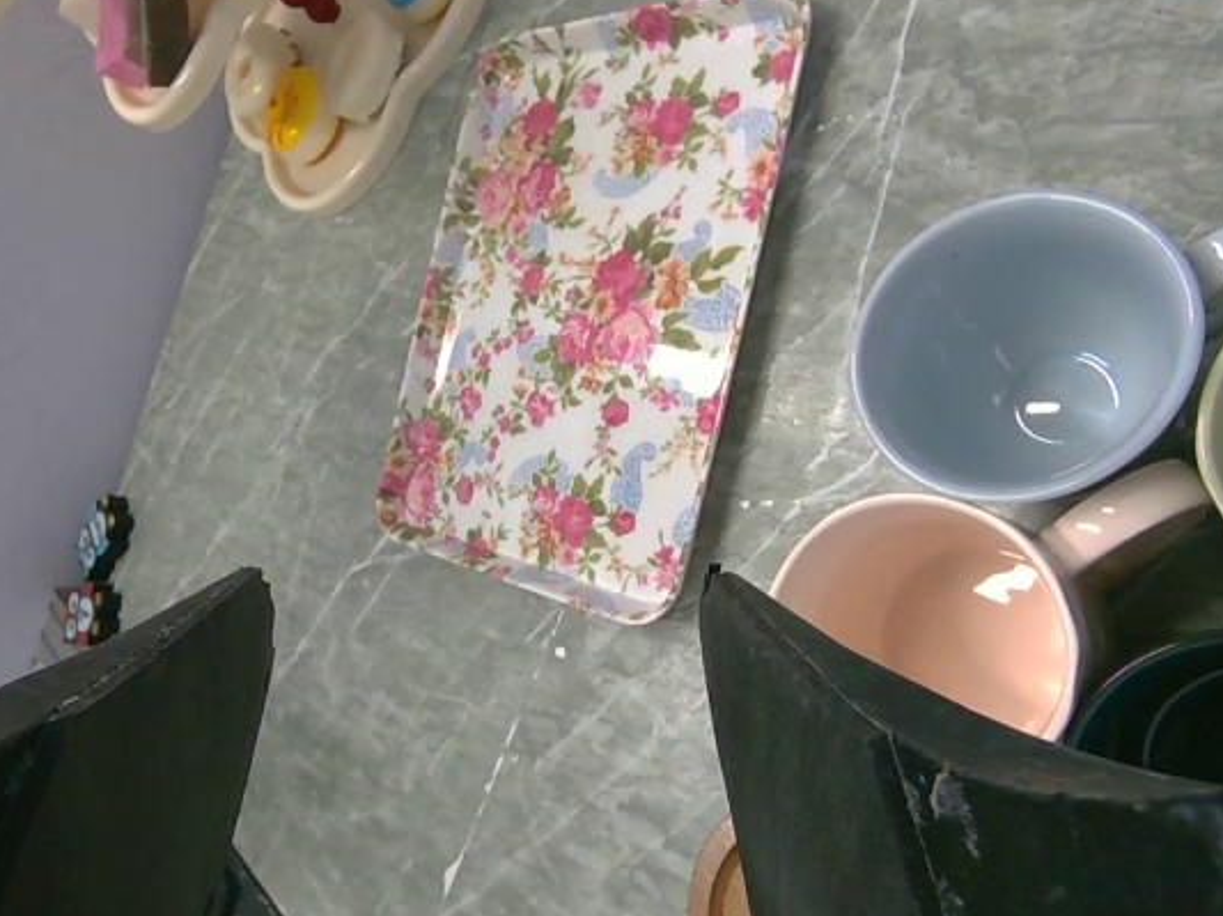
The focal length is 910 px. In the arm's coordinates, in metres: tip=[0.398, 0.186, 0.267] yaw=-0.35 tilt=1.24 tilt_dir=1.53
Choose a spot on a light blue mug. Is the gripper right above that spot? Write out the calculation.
Light blue mug: pixel (1029, 345)
Spot straight below the gripper: (955, 648)
Gap right in the image ≈ 0.044 m
Gap up in the image ≈ 0.094 m
Image right, in the arm's axes = (cos(yaw), sin(yaw)) = (cos(-0.35), sin(-0.35)) = (0.939, -0.343)
Image up, in the arm's axes = (-sin(yaw), cos(yaw)) = (0.343, 0.939)
Move = gap right * image right + gap up * image up = 0.044 * (0.939, -0.343) + 0.094 * (0.343, 0.939) = (0.074, 0.073) m
Target = tip + move = (0.398, 0.186) + (0.074, 0.073) = (0.472, 0.259) m
Distance to move = sqrt(0.074^2 + 0.073^2) = 0.104 m
Lined up (within 0.02 m)? 0.104 >= 0.02, so no
